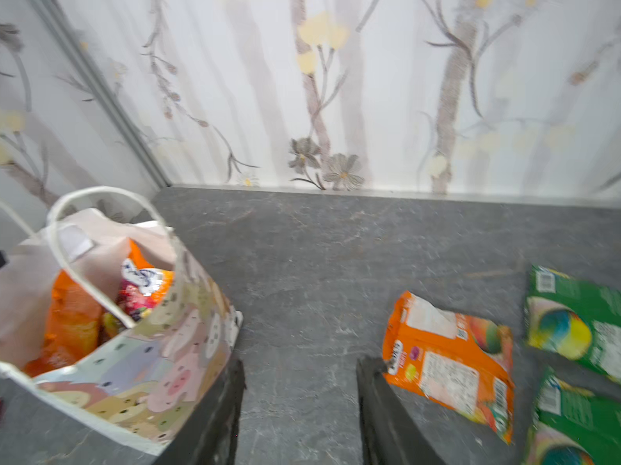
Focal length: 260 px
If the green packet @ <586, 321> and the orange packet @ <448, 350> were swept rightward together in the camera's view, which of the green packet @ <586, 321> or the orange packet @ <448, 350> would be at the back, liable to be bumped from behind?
The orange packet
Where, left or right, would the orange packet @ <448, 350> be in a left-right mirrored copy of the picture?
Left
